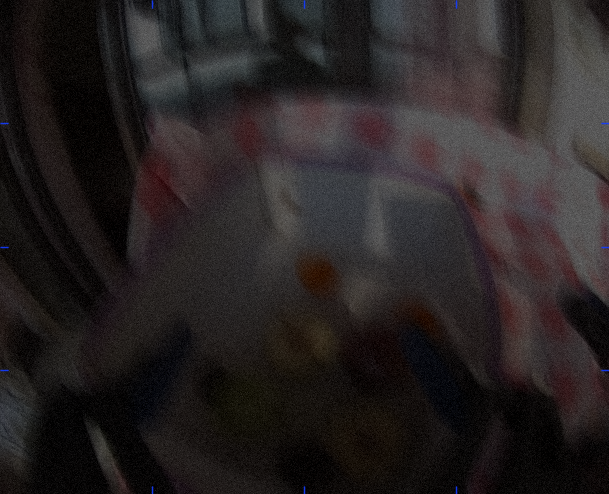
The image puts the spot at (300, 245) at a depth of 35 centimetres.
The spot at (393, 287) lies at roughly 29 centimetres from the camera.
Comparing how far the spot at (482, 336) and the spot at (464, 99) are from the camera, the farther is the spot at (464, 99).
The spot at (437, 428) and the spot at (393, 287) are 17 centimetres apart.
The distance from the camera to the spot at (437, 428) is 14 centimetres.
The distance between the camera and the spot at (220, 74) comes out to 48 centimetres.
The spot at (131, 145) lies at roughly 49 centimetres from the camera.
